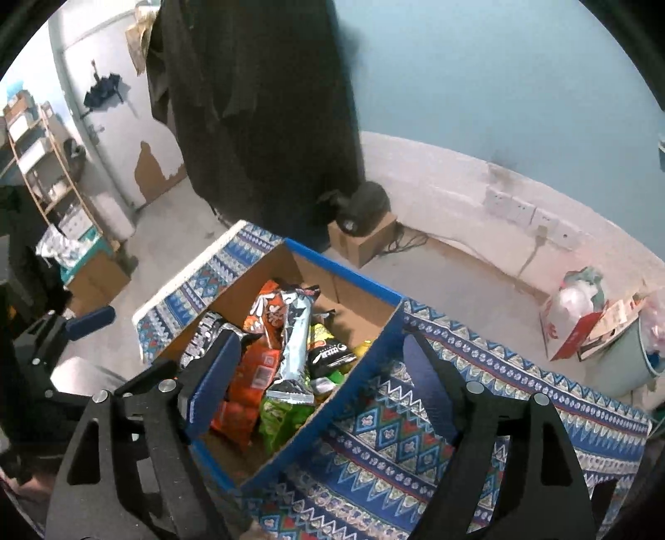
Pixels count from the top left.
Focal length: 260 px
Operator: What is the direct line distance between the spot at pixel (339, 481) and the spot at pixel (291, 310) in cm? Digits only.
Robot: 23.6
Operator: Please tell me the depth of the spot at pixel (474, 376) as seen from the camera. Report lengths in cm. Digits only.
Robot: 30.0
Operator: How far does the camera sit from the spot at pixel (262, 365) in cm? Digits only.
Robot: 29.4
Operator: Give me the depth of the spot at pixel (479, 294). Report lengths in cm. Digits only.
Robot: 78.7
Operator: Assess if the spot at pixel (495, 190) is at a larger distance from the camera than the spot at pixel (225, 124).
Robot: yes
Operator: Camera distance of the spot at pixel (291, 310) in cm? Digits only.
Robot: 31.4
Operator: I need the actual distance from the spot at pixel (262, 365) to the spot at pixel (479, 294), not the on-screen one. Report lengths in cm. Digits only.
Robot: 80.3
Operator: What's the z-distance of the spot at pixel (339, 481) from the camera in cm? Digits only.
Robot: 23.8
